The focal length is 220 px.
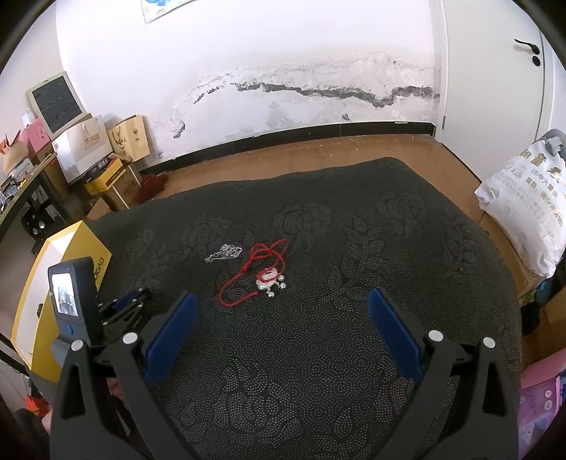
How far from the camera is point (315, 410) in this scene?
0.16 m

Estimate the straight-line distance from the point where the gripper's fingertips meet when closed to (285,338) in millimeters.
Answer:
117

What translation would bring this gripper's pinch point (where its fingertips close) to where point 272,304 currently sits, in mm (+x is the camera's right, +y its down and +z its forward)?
(-14, 49, 117)

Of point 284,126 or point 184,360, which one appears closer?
point 184,360

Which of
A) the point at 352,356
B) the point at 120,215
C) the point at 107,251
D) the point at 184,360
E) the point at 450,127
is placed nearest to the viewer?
the point at 352,356

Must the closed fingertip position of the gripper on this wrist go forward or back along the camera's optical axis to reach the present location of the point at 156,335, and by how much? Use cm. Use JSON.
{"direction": "back", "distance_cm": 6.0}

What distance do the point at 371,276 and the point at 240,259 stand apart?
177 millimetres

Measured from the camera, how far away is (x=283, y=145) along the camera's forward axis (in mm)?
1508

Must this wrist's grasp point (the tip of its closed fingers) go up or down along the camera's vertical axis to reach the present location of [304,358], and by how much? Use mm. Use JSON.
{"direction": "down", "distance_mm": 94}

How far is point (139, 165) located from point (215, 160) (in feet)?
2.43

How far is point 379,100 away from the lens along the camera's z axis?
1235 mm

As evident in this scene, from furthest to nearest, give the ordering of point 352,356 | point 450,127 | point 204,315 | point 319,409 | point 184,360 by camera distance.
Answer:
point 450,127 → point 204,315 → point 184,360 → point 352,356 → point 319,409

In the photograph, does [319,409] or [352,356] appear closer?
[319,409]

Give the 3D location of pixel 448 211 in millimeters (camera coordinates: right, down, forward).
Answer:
(277, -34, 287)

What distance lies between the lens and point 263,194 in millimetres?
390

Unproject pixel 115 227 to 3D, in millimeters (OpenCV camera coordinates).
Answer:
(-426, -12, 431)

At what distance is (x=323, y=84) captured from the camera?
3.886 ft

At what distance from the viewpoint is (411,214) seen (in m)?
0.30

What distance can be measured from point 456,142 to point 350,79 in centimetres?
86.6

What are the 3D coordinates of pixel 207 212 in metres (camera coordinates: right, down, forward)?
(-0.141, -0.037, 0.387)

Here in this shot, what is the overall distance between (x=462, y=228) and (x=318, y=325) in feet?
0.89

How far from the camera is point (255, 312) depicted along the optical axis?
0.24m

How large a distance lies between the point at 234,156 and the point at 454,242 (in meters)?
1.54

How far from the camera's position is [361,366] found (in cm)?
17.9

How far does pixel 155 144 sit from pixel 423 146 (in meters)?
2.06

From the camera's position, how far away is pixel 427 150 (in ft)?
3.98
